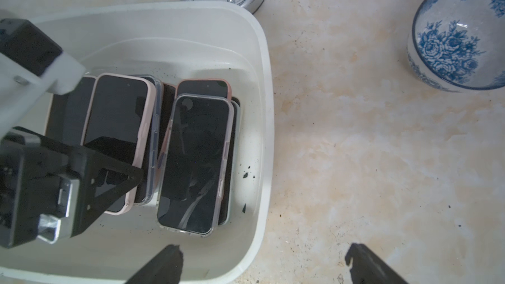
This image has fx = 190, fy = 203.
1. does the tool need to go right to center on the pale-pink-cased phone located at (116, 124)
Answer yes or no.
no
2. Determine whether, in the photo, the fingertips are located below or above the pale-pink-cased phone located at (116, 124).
The fingertips appear below the pale-pink-cased phone located at (116, 124) in the photo.
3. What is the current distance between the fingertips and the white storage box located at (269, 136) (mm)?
The fingertips are 96 millimetres from the white storage box located at (269, 136).
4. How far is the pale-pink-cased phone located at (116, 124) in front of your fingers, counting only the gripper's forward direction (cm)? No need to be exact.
14 centimetres more.
